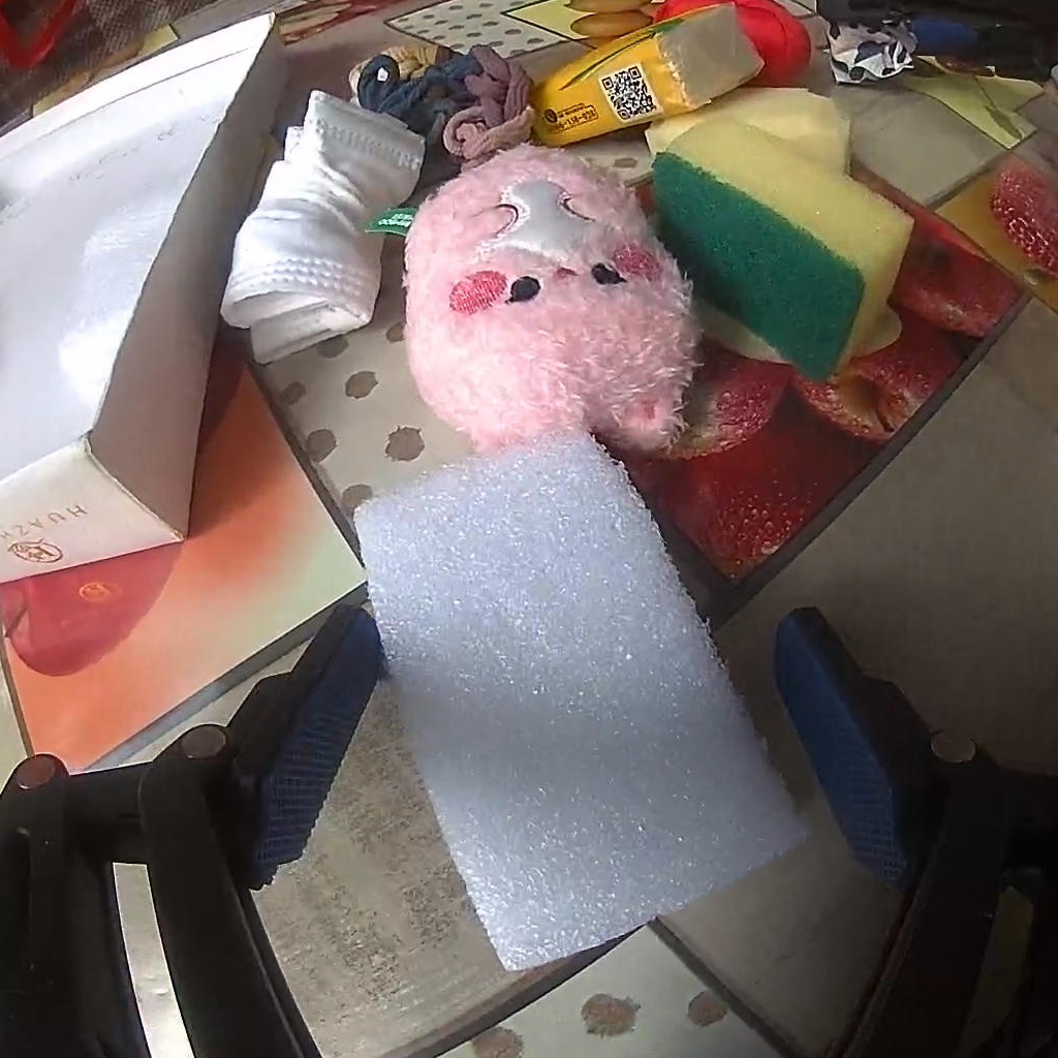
[request] Was the camera aimed too far right to have the red soft ball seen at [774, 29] centred?
[reply] no
[request] Imagine a barrier running down the right edge of the frame. Which would be nearer to it sideways, the green-and-yellow sponge or the pink plush toy?
[reply] the green-and-yellow sponge
[request] Which of the green-and-yellow sponge or the red soft ball could a straight wire from the camera reach using the shorter length?
[reply] the green-and-yellow sponge
[request] Suppose you tipped the photo onto its side so its top edge faced right. Which of the red soft ball or the pink plush toy would sit nearer the right edge?
[reply] the red soft ball
[request] Which way should the wrist shift in the image, right or left, to go from hovering above the pink plush toy to hovering above the green-and-yellow sponge?
[reply] right
[request] At a constant speed, which of the pink plush toy or the red soft ball would the camera reach sooner if heading straight for it?
[reply] the pink plush toy
